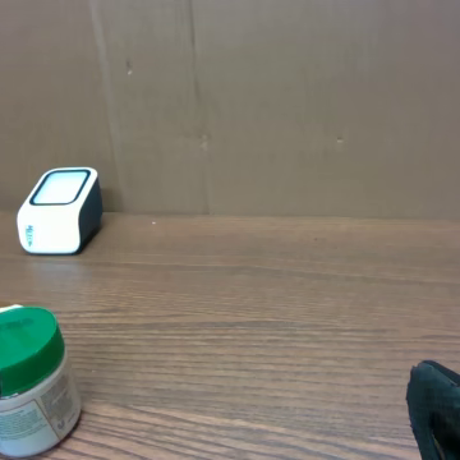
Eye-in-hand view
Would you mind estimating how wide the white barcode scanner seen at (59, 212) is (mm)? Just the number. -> 111
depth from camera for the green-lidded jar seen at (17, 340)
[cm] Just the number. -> 27.4
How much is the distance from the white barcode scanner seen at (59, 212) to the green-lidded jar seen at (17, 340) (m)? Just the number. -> 0.300
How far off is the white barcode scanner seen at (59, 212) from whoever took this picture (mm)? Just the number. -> 549
